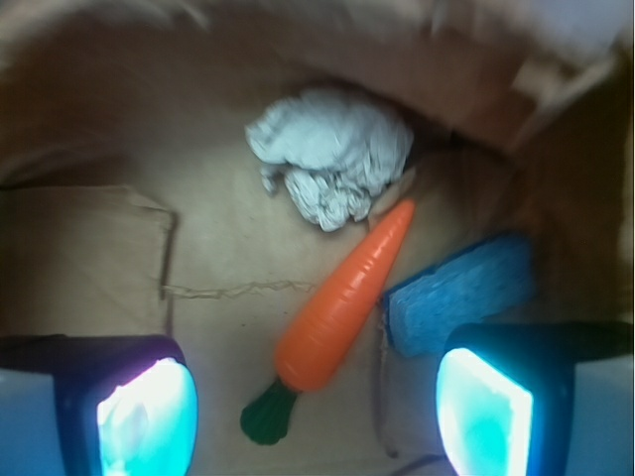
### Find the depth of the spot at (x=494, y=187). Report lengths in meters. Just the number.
0.143

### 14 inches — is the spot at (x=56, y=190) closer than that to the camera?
Yep

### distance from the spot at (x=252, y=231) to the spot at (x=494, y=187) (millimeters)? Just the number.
113

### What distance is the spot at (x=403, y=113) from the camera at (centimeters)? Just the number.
12.8

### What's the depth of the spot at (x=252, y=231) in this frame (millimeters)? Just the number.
159

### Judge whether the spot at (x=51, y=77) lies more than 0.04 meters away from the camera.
Yep

